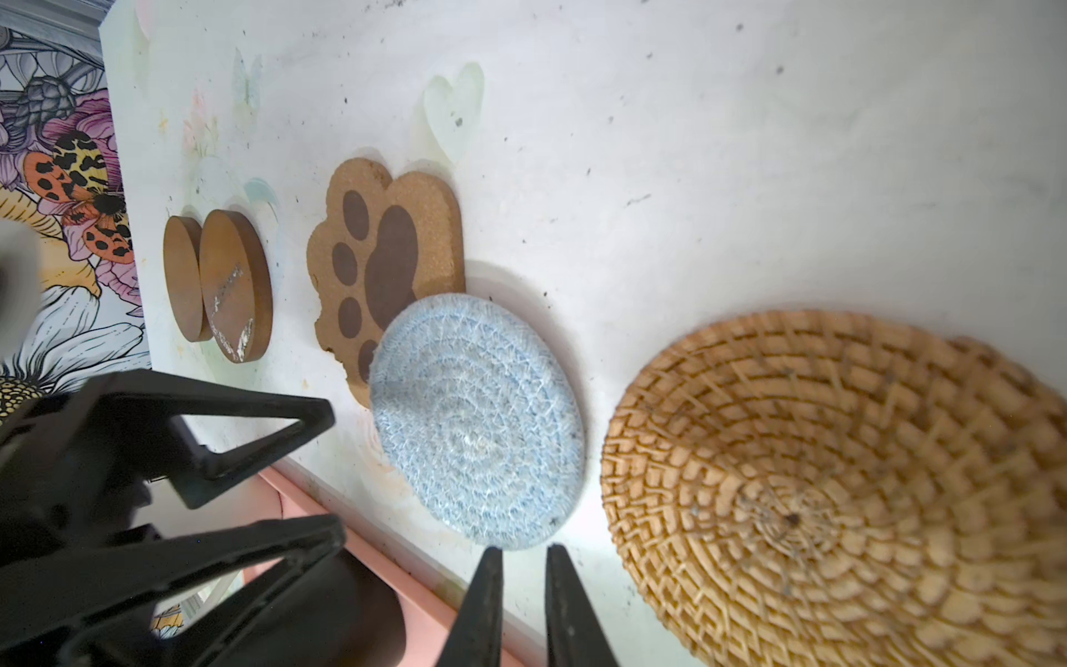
How broad is the grey-blue coaster at (472, 399)? (in meters) A rough figure will do. Answer in a sentence.
From the image, the width of the grey-blue coaster at (472, 399) is estimated at 0.11 metres.
What's farther from the viewpoint: the paw-print coaster at (387, 244) or the rattan coaster at (835, 476)? Answer in a sentence.
Of the paw-print coaster at (387, 244) and the rattan coaster at (835, 476), the one sitting further away is the paw-print coaster.
Depth estimate for the grey-blue coaster at (472, 399), please. (in meters) A rough figure will do. Answer in a sentence.
The grey-blue coaster at (472, 399) is at a depth of 0.15 metres.
